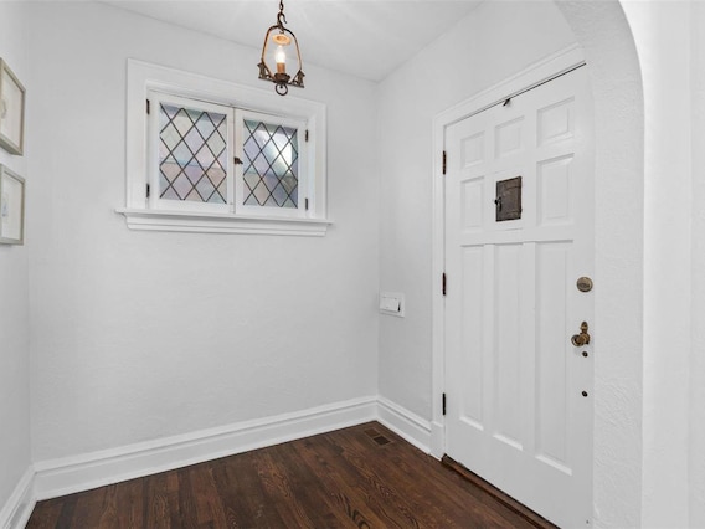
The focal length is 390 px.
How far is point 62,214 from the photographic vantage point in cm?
206

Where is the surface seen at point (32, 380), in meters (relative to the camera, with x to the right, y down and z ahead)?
(-1.63, 0.59, 2.00)

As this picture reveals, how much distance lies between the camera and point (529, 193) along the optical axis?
187 centimetres

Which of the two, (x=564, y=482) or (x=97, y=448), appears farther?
(x=97, y=448)

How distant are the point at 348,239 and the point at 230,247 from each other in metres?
0.86

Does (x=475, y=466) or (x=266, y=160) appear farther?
(x=266, y=160)

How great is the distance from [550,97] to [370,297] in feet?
5.80

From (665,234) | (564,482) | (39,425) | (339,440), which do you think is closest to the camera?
(665,234)

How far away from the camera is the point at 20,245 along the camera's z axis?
184 cm

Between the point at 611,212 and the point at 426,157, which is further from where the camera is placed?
the point at 426,157

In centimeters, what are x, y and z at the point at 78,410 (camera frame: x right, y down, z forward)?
(-146, 78, 209)

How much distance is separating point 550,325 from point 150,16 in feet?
8.94

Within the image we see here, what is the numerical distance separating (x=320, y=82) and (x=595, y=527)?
281 cm

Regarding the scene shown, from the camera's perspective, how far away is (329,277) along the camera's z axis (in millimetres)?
2826

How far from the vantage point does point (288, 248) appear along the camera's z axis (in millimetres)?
2669

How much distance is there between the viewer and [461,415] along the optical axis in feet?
7.46

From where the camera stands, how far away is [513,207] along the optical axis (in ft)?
6.41

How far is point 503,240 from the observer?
2006mm

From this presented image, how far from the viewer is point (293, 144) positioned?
281 cm

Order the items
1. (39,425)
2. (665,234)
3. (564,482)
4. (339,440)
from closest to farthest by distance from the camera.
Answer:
(665,234) → (564,482) → (39,425) → (339,440)

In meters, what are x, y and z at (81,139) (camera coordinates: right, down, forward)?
(-1.45, -0.67, 2.10)

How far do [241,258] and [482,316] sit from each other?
1.51 m

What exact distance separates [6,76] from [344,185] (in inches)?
73.6
